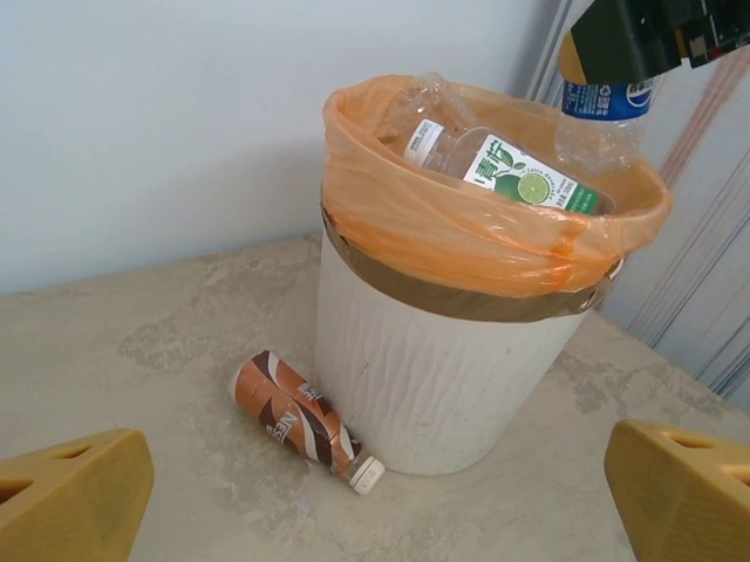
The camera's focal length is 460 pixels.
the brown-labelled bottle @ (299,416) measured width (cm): 5.2
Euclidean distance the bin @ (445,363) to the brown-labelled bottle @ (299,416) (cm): 15.4
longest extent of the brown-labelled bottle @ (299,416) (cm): 15.9
